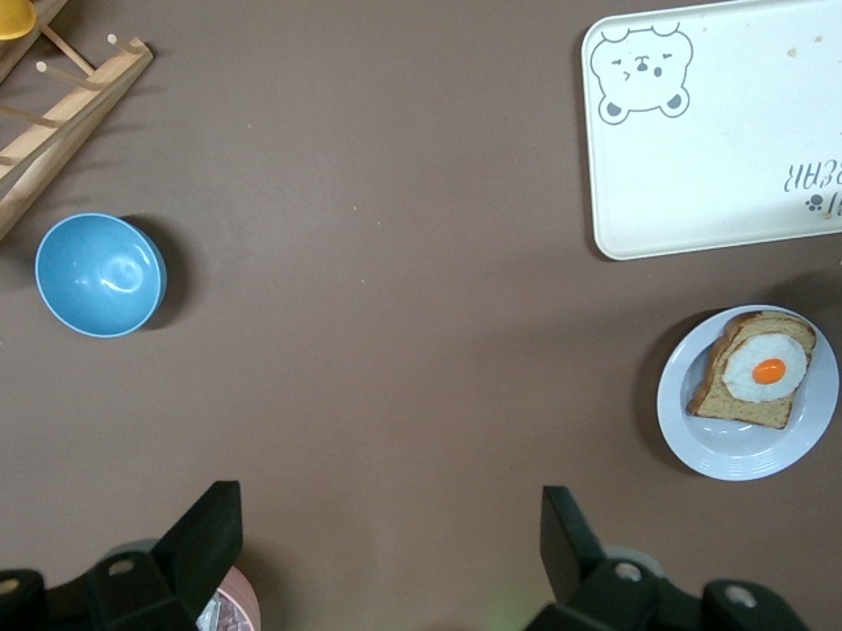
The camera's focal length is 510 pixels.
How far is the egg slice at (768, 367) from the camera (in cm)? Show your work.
True size ≈ 9.6 cm
Edge pixels: (724, 371), (807, 364)
Apparent size = √((807 - 724)² + (371 - 364)²) = 83 px
Depth = focal length · true size / apparent size = 510 · 9.6 / 83 = 59.0 cm
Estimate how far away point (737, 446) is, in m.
0.631
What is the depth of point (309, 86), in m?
0.568
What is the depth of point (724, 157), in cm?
59.0
